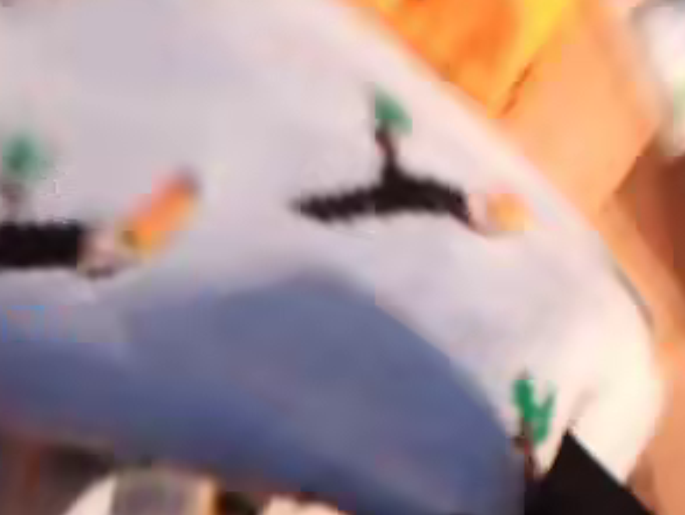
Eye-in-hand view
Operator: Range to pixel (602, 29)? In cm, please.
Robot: 31.2 centimetres
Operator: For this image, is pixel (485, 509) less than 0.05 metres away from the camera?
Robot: no
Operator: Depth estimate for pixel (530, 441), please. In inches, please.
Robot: 4.3 inches
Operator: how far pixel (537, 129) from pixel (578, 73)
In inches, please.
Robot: 1.1 inches
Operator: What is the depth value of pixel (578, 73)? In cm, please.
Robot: 30.4 centimetres
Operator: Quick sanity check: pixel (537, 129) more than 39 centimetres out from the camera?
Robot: no
